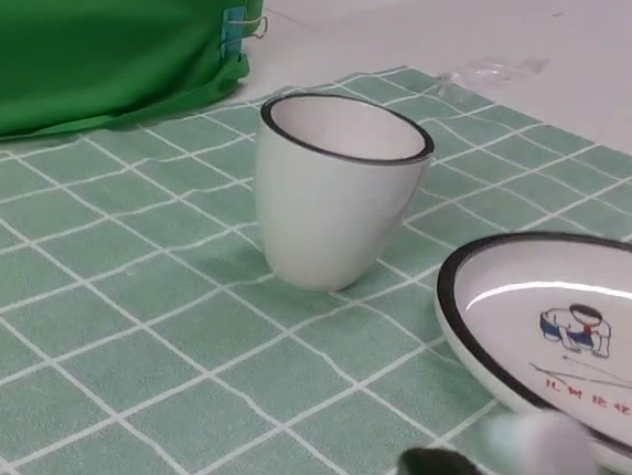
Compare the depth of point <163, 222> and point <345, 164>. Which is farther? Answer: point <163, 222>
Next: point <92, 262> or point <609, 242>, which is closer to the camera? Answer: point <92, 262>
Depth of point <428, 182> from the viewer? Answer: around 61.3 cm
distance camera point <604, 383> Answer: around 44.4 cm
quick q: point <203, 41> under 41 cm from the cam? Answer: no
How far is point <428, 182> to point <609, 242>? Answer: around 11.8 cm
